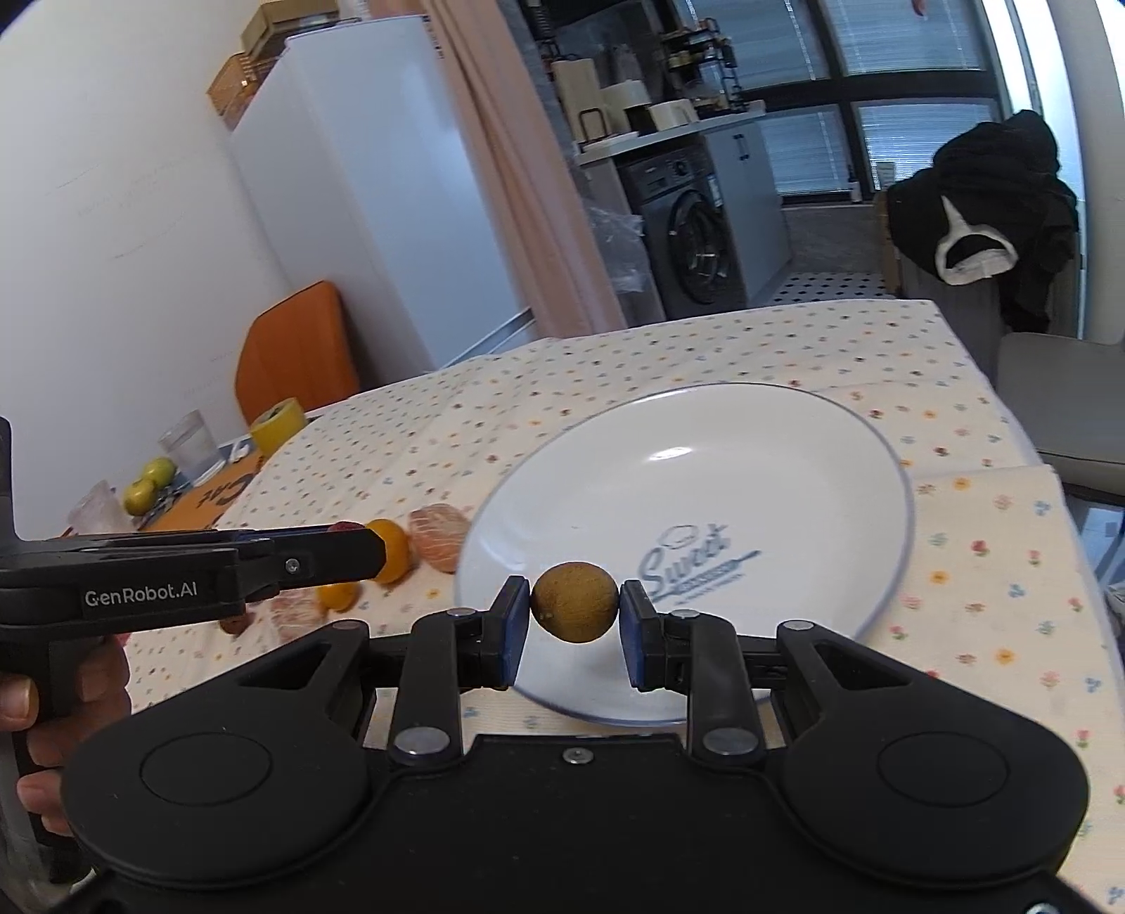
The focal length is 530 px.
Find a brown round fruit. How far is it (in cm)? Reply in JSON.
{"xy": [575, 610], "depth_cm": 13.0}
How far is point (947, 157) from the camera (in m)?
0.724
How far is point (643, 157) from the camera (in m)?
1.503
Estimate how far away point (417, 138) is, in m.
0.962
